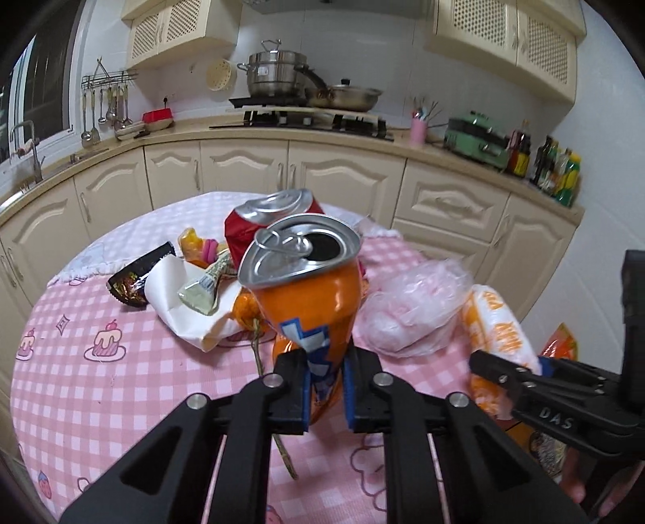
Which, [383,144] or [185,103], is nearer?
[383,144]

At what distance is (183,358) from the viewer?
0.560 feet

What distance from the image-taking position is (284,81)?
2.833 feet

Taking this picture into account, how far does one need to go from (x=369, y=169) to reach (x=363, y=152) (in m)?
0.064

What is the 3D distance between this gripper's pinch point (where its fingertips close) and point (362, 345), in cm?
8.6

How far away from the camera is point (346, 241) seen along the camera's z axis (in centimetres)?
8.8

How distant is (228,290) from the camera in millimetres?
211

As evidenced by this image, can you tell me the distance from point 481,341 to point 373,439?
0.110 metres

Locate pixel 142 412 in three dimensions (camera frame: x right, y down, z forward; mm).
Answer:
(-135, 106, 124)

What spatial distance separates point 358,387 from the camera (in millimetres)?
76

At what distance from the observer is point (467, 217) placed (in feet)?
2.561

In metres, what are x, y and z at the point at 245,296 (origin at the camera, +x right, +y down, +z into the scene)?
(-0.061, 0.021, 0.184)

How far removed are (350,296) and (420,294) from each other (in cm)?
12.7

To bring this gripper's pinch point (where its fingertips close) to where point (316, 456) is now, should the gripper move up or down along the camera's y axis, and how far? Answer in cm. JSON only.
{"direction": "down", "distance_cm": 8.4}

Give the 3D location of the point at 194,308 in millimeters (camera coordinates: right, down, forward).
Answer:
(-108, 32, 184)

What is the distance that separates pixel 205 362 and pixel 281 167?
2.662ft

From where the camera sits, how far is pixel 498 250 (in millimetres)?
809

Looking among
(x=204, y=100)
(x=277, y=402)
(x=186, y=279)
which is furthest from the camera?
(x=204, y=100)

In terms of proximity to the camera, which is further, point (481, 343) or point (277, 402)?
point (481, 343)

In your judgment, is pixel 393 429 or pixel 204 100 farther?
pixel 204 100

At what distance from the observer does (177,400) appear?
141 mm

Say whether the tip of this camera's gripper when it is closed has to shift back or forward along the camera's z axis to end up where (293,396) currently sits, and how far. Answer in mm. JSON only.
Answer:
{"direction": "back", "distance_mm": 59}

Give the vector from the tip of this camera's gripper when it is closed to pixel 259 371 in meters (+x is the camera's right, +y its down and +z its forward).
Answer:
(-0.048, 0.042, 0.040)

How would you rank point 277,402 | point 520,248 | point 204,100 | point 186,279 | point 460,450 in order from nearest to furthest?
1. point 460,450
2. point 277,402
3. point 186,279
4. point 520,248
5. point 204,100

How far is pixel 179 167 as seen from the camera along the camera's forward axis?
92.7 cm

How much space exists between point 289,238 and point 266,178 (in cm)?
88.8

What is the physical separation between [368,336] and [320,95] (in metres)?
0.955
